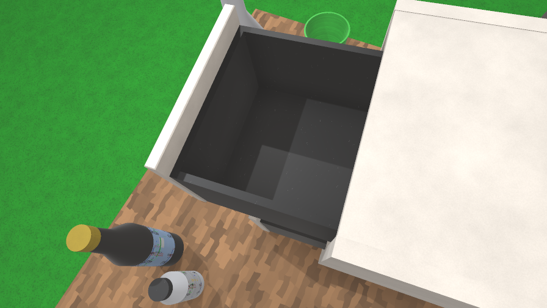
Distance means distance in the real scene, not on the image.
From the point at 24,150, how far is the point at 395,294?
181.2 centimetres

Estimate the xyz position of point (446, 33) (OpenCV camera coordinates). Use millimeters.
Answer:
(151, -105, 256)

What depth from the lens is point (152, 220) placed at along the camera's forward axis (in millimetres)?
573

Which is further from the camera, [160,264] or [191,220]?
[191,220]

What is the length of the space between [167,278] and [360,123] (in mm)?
354

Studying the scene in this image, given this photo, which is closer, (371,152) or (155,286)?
(371,152)

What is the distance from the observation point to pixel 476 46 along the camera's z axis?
248 mm

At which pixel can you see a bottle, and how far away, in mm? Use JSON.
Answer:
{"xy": [176, 287], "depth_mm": 427}

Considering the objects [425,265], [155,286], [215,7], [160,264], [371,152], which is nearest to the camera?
[425,265]

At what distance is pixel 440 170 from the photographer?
214 mm

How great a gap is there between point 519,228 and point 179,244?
488 mm

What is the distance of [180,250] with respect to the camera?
532 mm

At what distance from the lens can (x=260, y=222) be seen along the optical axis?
41.8cm

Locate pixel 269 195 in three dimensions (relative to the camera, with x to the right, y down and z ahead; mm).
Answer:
(-5, 54, 383)

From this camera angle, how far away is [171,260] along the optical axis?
1.680ft

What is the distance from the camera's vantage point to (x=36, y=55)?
1734mm

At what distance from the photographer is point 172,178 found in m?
0.29

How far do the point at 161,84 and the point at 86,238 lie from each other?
1359 mm
